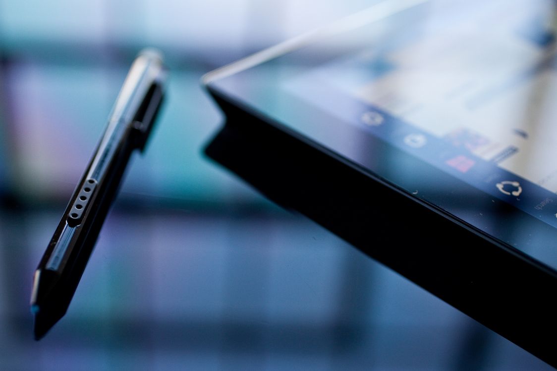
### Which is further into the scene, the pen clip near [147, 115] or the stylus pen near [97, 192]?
the pen clip

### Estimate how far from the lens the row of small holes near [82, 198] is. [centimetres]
roughly 31.0 centimetres

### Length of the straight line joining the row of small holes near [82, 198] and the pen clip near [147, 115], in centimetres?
roughly 8.3 centimetres

